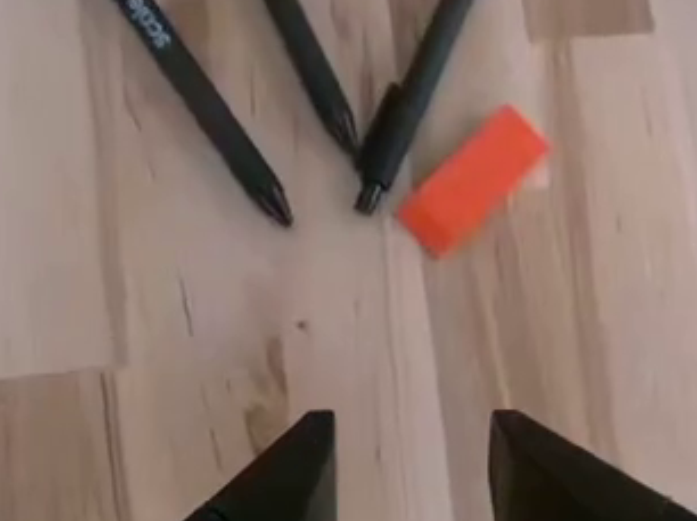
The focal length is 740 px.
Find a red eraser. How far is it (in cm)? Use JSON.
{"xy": [468, 187], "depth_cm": 22.0}
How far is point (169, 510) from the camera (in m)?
0.203
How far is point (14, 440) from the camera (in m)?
0.201
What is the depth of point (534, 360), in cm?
22.0
